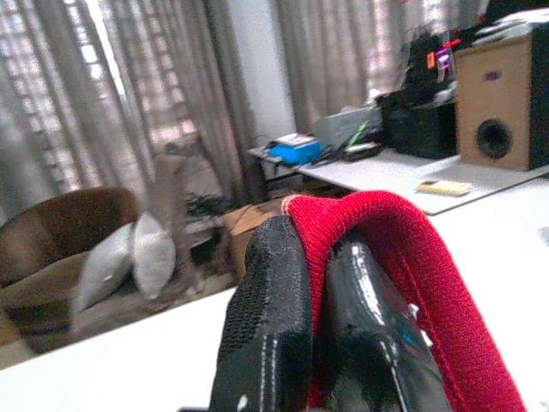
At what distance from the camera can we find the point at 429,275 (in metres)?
0.08

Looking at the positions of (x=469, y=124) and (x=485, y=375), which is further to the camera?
(x=469, y=124)

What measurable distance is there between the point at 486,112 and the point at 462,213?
0.35m

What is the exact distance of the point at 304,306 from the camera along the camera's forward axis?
6.0 cm

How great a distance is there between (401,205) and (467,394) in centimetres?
4.6

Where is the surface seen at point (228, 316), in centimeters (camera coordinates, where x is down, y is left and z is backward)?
(2.0, 0.9, -6.6)

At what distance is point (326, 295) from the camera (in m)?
0.07

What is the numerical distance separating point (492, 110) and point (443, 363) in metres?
1.01

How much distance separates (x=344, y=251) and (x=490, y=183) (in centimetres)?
94.7

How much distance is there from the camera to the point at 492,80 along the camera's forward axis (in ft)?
2.87

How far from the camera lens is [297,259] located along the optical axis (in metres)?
0.07

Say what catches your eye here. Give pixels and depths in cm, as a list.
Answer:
- collar [377, 231]: 8.3 cm

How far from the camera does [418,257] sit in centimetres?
8.2

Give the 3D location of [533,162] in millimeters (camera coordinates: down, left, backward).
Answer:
(-112, -639, -856)

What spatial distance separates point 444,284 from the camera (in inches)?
3.24

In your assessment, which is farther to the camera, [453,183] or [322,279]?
[453,183]

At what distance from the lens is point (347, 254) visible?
0.07 m
